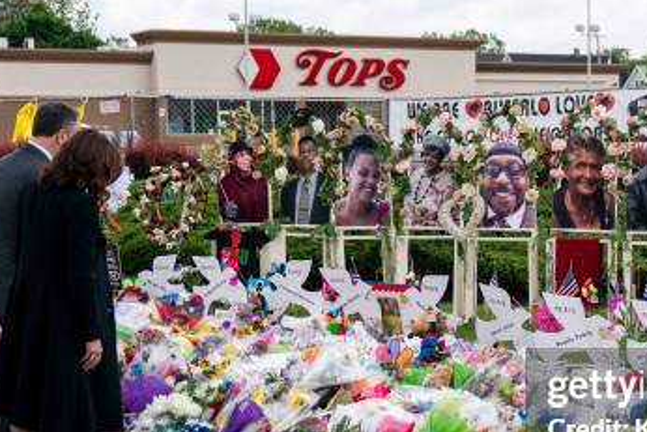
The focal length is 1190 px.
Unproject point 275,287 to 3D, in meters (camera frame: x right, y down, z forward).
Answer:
(-0.31, 0.47, 7.82)

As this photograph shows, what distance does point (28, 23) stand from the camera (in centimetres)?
6585

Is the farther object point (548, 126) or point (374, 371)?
point (548, 126)

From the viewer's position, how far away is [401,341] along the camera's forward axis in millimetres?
6302

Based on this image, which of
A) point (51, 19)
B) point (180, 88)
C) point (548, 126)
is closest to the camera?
point (548, 126)

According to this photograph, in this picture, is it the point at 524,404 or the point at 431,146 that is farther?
the point at 431,146

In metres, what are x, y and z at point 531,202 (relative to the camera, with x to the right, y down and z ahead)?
(1.69, -0.11, 9.60)

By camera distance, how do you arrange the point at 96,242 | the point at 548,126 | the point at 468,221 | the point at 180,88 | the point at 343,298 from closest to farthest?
the point at 96,242 < the point at 343,298 < the point at 468,221 < the point at 548,126 < the point at 180,88

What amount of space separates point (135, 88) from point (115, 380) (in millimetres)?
32902

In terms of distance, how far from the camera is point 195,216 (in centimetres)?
1110

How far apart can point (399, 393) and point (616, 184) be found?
4.49 meters

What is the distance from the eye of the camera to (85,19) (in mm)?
76588

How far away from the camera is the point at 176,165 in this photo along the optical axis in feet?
37.1

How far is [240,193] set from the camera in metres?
10.6

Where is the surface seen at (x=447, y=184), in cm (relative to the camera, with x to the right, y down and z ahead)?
(104, -27, 994)

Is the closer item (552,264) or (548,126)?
(552,264)

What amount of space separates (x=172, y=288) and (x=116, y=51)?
97.0 ft

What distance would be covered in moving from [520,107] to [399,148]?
1.12 metres

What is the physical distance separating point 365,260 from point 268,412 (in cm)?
696

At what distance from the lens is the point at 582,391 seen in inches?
192

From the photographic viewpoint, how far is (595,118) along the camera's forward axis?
30.2ft

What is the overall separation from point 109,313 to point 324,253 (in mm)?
5469

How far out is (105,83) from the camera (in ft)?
119
